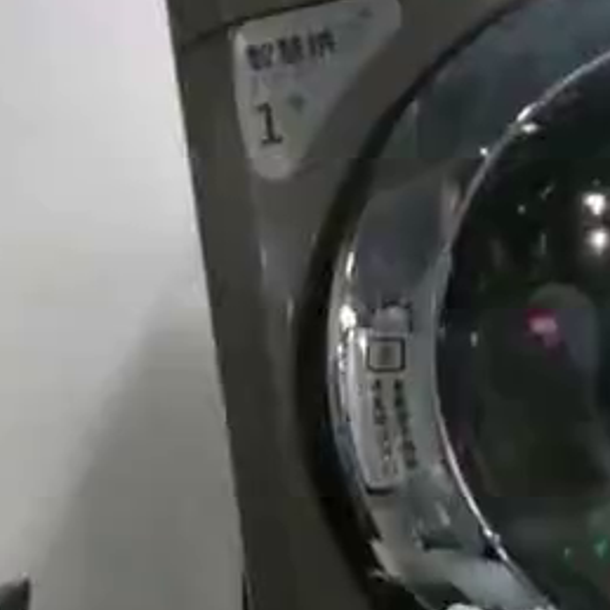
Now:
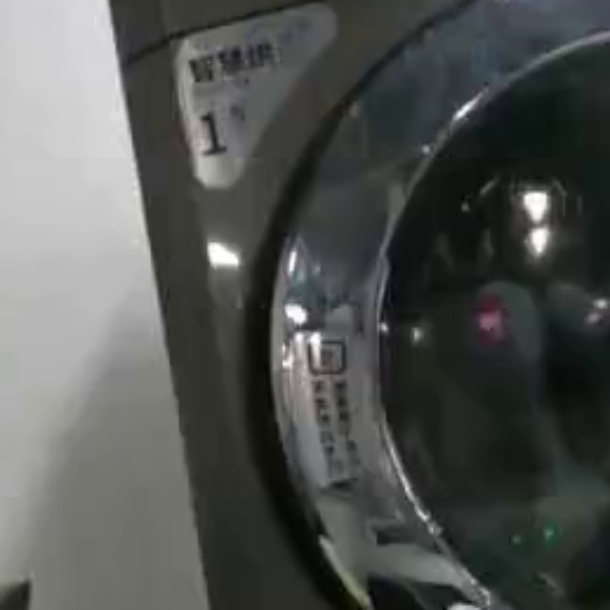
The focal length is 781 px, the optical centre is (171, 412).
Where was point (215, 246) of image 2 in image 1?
[268, 242]
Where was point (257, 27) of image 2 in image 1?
[318, 14]
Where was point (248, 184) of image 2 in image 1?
[305, 178]
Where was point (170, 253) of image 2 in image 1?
[221, 248]
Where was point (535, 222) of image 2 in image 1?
[595, 226]
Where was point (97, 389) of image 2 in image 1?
[131, 387]
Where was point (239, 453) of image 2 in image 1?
[286, 453]
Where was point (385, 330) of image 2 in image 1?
[442, 331]
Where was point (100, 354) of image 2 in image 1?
[134, 351]
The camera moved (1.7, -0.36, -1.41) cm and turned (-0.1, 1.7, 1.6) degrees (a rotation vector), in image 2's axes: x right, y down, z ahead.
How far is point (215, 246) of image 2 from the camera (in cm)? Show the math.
In image 1: (268, 242)
Lens distortion: small
With the camera's turn undone = (268, 242) rotated by (0.1, -1.7, -1.6) degrees = (240, 239)
Shift in x = 240 − 215 = 25 px
Pixels from centre = 240 − 171 = 69 px
Depth = (focal length × move right − pixels from centre × move ahead) / shift = (781 × 1.7 − 69 × (-1.41)) / 25 = (1327.7 − (-97.29)) / 25 = 1424.99 / 25 = 57.0 cm
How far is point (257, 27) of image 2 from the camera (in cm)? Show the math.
In image 1: (318, 14)
Lens distortion: small
With the camera's turn undone = (318, 14) rotated by (0.1, -1.7, -1.6) degrees = (283, 11)
Shift in x = 283 − 257 = 26 px
Pixels from centre = 283 − 171 = 112 px
Depth = (focal length × move right − pixels from centre × move ahead) / shift = (781 × 1.7 − 112 × (-1.41)) / 26 = (1327.7 − (-157.92)) / 26 = 1485.62 / 26 = 57.1 cm
